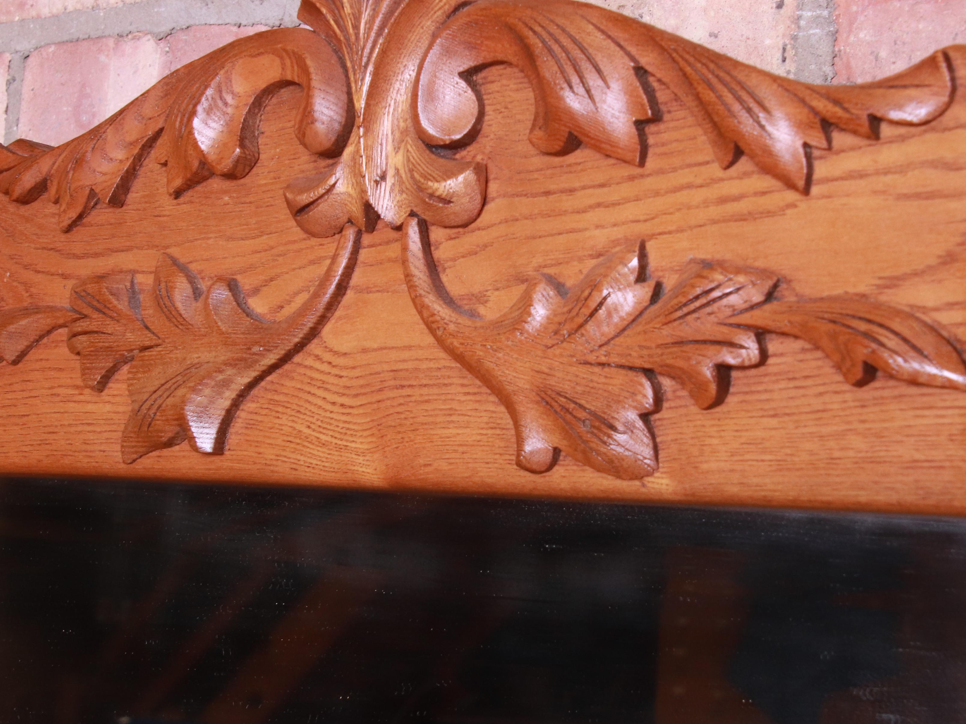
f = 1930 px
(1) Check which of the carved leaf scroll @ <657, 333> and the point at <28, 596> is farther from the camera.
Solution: The point at <28, 596>.
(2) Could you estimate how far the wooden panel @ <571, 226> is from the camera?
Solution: About 74.2 cm.
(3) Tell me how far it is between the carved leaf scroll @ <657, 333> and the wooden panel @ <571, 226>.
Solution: About 5.9 cm.
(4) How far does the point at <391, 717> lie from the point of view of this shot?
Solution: About 78.3 cm.
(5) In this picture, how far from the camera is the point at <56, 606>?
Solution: About 87.4 cm.
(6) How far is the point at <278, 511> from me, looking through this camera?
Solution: About 81.5 cm.
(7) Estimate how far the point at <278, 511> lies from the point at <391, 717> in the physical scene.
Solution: About 10.0 cm.
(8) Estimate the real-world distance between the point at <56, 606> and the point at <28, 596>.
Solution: About 1.8 cm.
